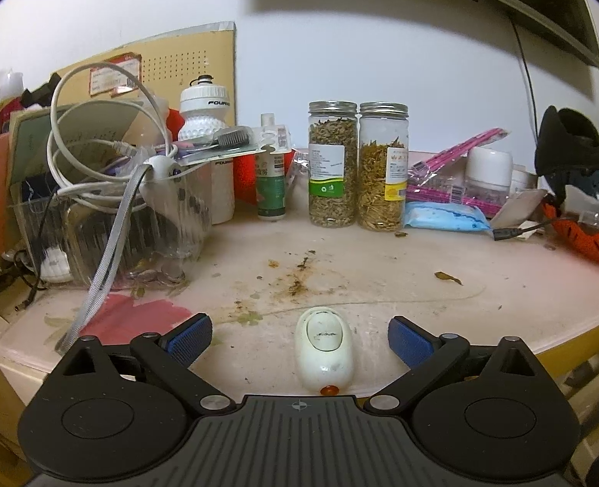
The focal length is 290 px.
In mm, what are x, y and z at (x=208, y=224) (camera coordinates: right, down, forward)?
(-92, -19, 282)

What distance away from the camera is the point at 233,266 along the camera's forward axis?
0.24 meters

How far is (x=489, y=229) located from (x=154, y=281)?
1.210 feet

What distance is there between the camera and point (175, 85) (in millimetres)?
380

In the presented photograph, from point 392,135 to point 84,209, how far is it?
0.30m

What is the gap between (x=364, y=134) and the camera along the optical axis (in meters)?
0.30

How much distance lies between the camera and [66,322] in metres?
0.15

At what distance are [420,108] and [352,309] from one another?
0.42m

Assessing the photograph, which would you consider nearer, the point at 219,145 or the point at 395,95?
the point at 219,145

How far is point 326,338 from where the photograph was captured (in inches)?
5.06

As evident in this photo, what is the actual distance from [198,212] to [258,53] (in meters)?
0.32

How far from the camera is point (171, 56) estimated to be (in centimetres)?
36.5

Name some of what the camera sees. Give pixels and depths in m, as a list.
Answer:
- stained table (416, 300): 0.188 m
- green bottle (271, 181): 0.348 m

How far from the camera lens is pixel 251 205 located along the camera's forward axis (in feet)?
1.27

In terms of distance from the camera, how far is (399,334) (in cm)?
12.3

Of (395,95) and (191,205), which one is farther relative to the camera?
(395,95)

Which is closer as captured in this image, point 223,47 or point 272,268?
point 272,268

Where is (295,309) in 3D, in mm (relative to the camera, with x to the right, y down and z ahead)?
(-2, 43, 185)
